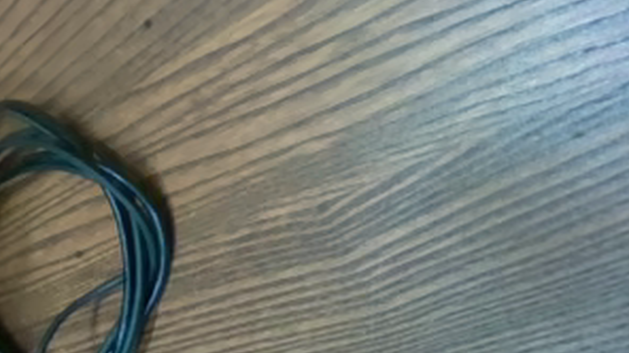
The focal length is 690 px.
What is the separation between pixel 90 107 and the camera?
28.8 cm

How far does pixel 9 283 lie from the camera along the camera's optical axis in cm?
32.4

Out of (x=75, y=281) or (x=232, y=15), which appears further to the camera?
(x=75, y=281)

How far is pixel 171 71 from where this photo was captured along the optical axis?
10.53 inches

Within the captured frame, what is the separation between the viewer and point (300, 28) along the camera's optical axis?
242 mm

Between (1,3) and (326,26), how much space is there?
16.4cm

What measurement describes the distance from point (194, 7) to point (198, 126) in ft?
0.146

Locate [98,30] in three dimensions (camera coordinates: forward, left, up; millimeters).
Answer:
(281, 90, 61)

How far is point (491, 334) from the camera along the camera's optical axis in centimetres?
22.5

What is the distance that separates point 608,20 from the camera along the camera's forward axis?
202mm

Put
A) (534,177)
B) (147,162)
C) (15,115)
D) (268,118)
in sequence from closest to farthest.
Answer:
(534,177), (268,118), (147,162), (15,115)

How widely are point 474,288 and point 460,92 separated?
6.2cm

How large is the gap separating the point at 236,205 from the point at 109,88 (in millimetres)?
77

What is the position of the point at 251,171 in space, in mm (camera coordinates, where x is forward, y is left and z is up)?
(257, 24, 2)

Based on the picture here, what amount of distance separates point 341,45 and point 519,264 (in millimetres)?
90

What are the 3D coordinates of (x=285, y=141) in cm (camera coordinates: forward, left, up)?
(24.9, 1.1, 1.2)

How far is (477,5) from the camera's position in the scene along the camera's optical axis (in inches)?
8.52

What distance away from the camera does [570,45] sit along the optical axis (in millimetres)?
207

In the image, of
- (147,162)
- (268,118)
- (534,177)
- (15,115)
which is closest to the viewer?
(534,177)

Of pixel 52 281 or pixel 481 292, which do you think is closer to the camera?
pixel 481 292

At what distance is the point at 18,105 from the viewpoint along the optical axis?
30.2cm

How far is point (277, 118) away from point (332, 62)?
28 mm

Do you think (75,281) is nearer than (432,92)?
No
